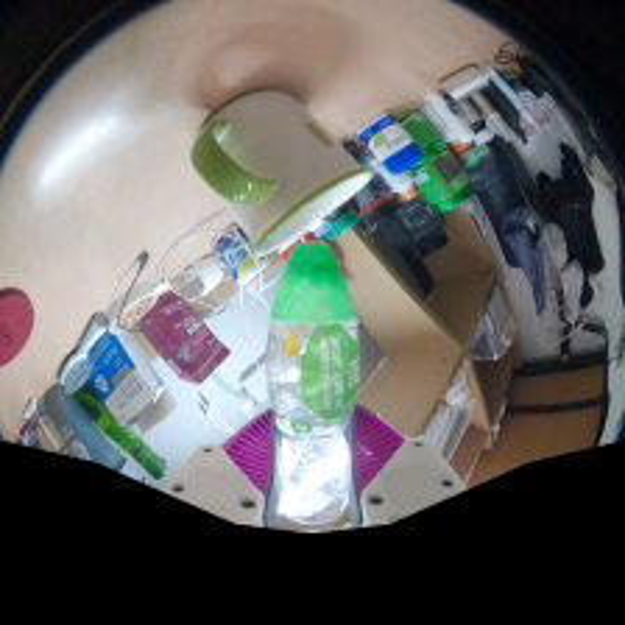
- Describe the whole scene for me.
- A gripper with purple ribbed fingers is at a clear bottle with a green top, and a white mug with a green handle is just beyond it. Boxes, cables and other small items are scattered to the left. On the right are wooden shelves, green containers and some dark clothing or fabric.
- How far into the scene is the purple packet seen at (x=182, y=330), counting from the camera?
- The purple packet seen at (x=182, y=330) sits about 38.2 cm away.
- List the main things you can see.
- Bottle, mug, boxes, cables, green containers, shelves, dark fabric
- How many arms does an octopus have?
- Eight arms
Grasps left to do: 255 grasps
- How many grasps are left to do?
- There are 255 grasps left to do.
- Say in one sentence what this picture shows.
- A fisheye view shows a clear bottle with a green top between purple gripper fingers, with a white and green mug and a cluttered room around it.
